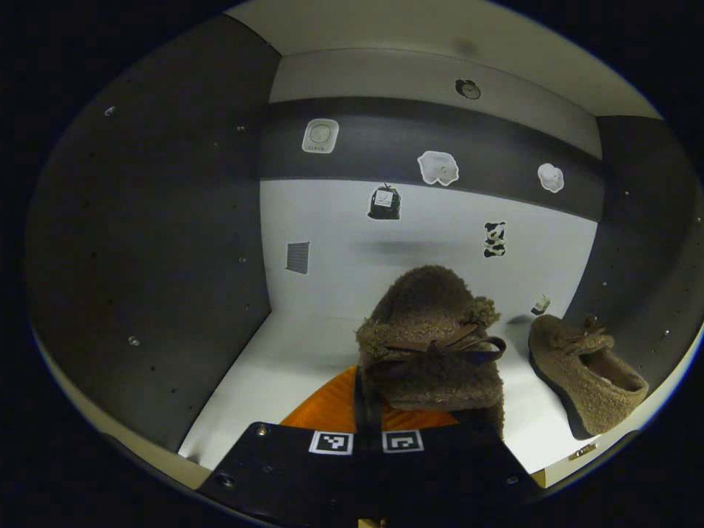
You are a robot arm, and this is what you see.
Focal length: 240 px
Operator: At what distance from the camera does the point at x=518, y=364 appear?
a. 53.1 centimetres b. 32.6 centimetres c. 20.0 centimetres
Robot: c
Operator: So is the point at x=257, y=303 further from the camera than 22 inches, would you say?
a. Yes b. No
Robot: b
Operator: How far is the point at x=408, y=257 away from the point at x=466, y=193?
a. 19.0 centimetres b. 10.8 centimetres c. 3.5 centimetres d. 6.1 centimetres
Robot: b
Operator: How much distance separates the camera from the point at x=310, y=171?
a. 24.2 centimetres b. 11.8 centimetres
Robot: a
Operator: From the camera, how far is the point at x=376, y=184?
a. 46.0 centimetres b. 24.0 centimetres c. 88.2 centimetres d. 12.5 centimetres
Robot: b
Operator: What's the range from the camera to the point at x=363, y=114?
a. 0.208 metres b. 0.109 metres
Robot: a
